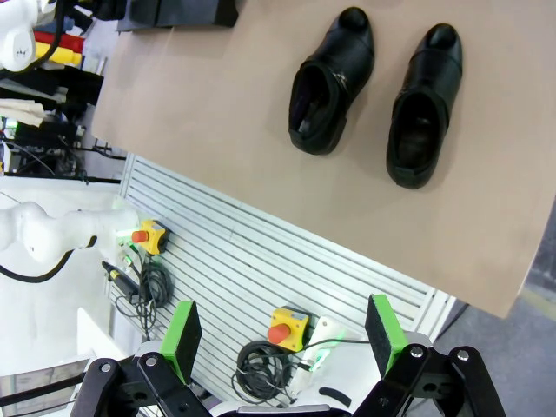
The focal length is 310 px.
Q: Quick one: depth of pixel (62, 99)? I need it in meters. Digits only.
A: 1.506
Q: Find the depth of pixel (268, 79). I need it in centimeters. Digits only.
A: 57.1
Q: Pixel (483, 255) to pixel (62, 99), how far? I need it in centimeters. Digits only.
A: 209.7
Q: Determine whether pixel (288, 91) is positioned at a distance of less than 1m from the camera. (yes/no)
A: Yes
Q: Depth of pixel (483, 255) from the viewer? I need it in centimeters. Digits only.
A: 39.9
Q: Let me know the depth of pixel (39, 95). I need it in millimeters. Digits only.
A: 1402
